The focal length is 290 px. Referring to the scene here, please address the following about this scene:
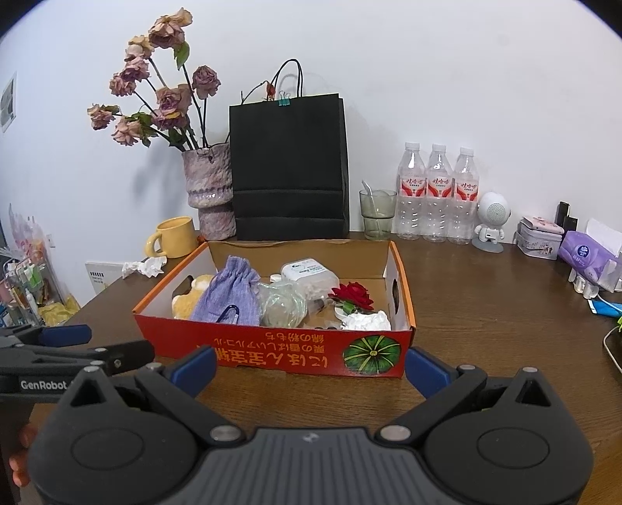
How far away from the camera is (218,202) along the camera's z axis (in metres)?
0.653

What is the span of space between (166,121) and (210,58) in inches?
10.74

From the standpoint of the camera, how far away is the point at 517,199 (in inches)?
22.31

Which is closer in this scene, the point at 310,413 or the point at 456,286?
the point at 310,413

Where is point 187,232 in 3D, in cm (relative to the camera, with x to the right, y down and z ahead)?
(-29.3, -11.3, 63.4)

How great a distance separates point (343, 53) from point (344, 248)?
471 mm

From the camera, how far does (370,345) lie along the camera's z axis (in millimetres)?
275

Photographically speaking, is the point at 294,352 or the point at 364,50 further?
the point at 364,50

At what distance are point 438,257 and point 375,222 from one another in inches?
6.38

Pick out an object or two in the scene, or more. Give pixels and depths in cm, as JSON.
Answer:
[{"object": "purple drawstring pouch", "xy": [231, 291], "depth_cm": 36.7}, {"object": "red cardboard box", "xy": [272, 350], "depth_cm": 29.7}]

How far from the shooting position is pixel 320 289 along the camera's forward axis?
41.6 cm

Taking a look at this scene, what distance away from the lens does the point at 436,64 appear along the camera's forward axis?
0.470 metres

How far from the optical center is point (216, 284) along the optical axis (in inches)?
14.54

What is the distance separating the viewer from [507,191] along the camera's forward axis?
22.30 inches

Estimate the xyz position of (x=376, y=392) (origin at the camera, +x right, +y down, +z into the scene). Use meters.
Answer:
(0.068, 0.119, 0.285)

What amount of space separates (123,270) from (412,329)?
600 millimetres

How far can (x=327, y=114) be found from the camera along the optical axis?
499mm

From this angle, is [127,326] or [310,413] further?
[127,326]
